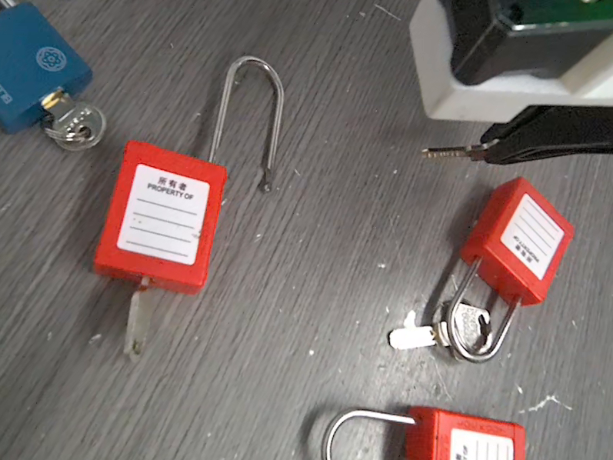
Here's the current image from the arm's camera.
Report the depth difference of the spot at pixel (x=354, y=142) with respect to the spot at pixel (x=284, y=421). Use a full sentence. Depth-wise, the spot at pixel (x=354, y=142) exceeds the spot at pixel (x=284, y=421) by 41 mm.
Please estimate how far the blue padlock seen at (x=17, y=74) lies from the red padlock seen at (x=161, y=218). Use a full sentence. Taking depth into account, the blue padlock seen at (x=17, y=74) and the red padlock seen at (x=161, y=218) are 72 mm apart.
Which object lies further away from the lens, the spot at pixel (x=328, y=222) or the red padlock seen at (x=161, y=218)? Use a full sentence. Of the spot at pixel (x=328, y=222) and the red padlock seen at (x=161, y=218), the more remote from the camera is the spot at pixel (x=328, y=222).
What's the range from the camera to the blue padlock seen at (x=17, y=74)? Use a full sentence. The distance between the lens and the blue padlock seen at (x=17, y=74) is 185 mm.
